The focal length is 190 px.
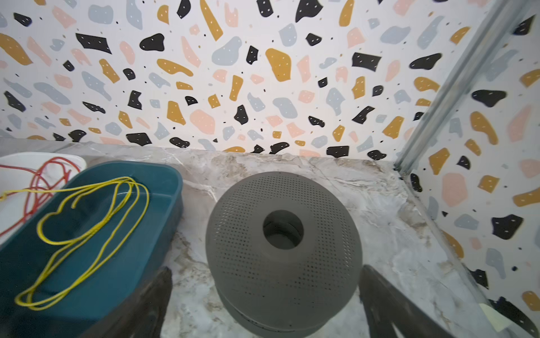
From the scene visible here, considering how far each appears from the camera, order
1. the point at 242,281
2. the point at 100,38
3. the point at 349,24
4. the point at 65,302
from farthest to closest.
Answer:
the point at 100,38, the point at 349,24, the point at 65,302, the point at 242,281

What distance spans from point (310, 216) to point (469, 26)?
0.399 meters

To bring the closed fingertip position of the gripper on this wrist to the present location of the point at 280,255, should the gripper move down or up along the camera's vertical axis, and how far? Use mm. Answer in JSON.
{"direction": "down", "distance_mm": 47}

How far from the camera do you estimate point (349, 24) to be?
31.8 centimetres

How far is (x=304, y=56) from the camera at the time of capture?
0.350m

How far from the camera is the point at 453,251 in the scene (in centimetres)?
35.9

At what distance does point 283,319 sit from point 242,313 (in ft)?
0.130

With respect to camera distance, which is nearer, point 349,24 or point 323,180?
point 349,24

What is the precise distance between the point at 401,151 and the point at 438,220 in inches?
6.31

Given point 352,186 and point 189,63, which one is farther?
point 352,186

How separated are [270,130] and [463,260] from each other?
43.6 centimetres

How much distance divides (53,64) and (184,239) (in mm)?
413

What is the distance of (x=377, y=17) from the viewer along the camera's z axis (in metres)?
0.312

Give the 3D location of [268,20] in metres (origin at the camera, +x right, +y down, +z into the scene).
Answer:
(0.005, -0.230, 0.319)

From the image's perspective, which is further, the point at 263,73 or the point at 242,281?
the point at 263,73

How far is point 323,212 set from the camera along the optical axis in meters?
0.270

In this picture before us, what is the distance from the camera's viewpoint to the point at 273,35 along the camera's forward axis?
33.1 cm

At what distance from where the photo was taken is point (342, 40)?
0.333m

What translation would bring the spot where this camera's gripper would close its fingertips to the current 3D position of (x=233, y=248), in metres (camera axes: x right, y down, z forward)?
(-0.037, 0.040, 0.131)

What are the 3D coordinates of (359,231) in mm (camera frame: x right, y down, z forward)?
(162, 104, 325)

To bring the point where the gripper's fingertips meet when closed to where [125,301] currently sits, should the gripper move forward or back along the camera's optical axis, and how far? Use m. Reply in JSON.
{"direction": "back", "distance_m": 0.024}

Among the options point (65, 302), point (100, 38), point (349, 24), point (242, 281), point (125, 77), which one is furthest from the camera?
point (125, 77)

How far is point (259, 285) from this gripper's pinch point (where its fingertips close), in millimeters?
125

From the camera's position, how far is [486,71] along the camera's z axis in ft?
1.074

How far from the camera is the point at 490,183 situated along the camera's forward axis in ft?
1.033

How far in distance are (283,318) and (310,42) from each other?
38.1 centimetres

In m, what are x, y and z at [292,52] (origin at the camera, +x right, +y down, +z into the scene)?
(0.050, -0.196, 0.347)
